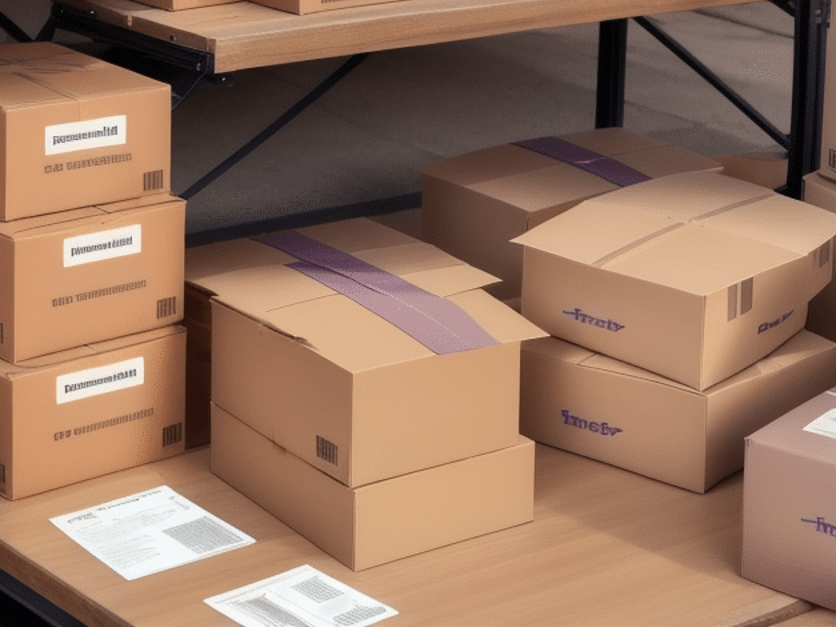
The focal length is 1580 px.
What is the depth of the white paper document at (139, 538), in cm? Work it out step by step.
Edge pixels: (49, 520), (254, 541)
Physical span ≈ 32.1 cm
Span in the image = sqrt((254 - 49)^2 + (541 - 520)^2) = 206 px
Depth = focal length * physical span / span in the image = 1580 * 32.1 / 206 = 246.2 cm
